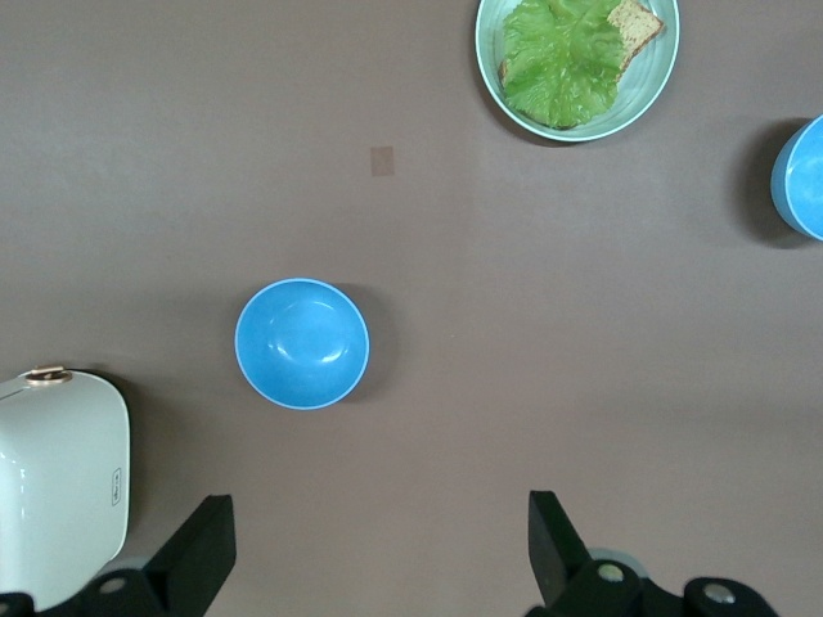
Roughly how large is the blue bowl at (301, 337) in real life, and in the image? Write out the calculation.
True span ≈ 13.4 cm
Edges: (235, 343), (368, 343)
Span in pixels = 368 - 235 = 133 px
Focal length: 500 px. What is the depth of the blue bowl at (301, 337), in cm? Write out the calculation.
Depth = focal length × true span / span in pixels = 500 × 13.4 / 133 = 50.4 cm
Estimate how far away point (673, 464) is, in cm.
57.5
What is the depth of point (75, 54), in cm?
50.6
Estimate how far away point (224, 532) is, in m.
0.144
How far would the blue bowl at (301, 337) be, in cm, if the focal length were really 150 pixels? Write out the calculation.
Depth = focal length × true span / span in pixels = 150 × 13.4 / 133 = 15.1 cm
